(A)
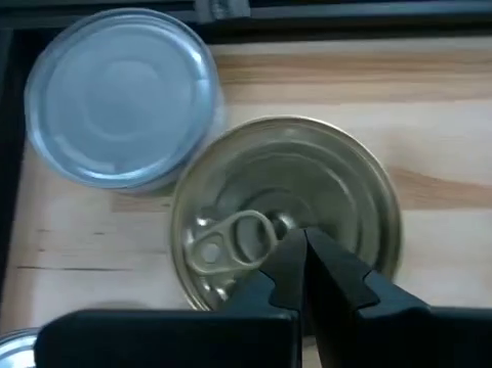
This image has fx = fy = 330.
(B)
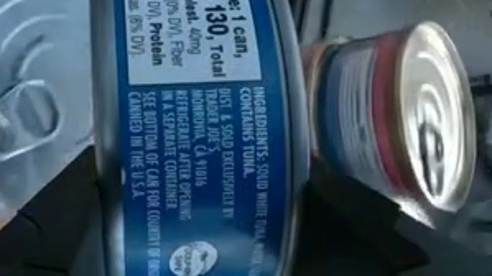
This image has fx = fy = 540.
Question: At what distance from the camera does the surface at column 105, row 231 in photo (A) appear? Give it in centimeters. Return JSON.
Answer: {"result_cm": 17.2}

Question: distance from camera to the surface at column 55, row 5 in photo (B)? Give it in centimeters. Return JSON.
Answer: {"result_cm": 16.6}

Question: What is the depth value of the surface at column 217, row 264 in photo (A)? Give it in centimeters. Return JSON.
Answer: {"result_cm": 11.7}

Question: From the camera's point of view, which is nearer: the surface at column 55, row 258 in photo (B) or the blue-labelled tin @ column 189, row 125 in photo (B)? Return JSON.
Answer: {"result": "surface at column 55, row 258 in photo (B)"}

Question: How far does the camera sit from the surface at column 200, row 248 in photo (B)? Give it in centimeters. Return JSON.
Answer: {"result_cm": 9.1}

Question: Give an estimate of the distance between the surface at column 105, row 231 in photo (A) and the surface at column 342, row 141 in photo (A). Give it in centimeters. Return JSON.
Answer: {"result_cm": 12.4}

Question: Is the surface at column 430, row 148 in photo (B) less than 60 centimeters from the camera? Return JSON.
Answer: {"result": true}

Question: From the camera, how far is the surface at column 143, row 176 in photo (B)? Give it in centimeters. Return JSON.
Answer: {"result_cm": 8.4}

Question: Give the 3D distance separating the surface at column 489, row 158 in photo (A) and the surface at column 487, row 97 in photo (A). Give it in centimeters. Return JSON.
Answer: {"result_cm": 3.3}

